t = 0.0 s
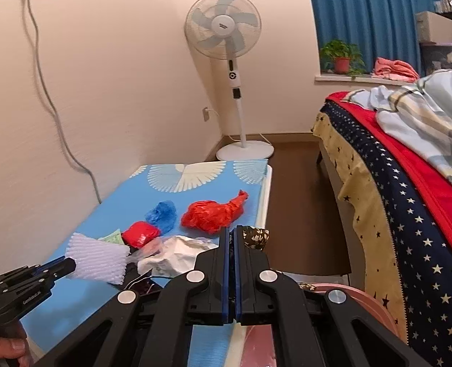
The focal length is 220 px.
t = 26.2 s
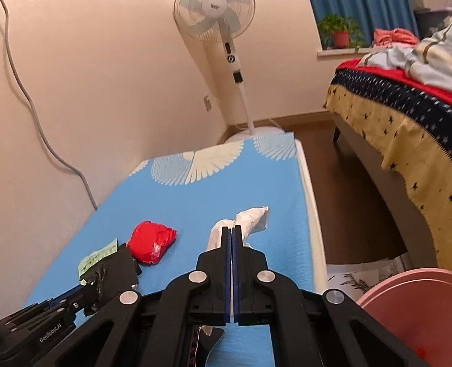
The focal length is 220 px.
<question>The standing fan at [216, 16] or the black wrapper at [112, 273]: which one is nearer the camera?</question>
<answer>black wrapper</answer>
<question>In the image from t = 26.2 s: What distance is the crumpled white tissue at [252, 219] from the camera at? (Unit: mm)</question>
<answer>140</answer>
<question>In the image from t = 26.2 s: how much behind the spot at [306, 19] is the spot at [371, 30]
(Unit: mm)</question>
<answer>277</answer>
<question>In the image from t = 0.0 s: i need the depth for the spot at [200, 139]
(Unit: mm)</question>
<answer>1324</answer>
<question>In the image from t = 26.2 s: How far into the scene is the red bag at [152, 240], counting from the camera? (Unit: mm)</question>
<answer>301</answer>
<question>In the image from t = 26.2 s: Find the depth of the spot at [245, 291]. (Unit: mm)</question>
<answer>75</answer>
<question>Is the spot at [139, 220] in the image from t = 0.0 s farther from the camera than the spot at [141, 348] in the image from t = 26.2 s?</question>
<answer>yes</answer>
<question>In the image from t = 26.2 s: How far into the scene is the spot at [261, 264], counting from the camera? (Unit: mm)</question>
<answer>89</answer>
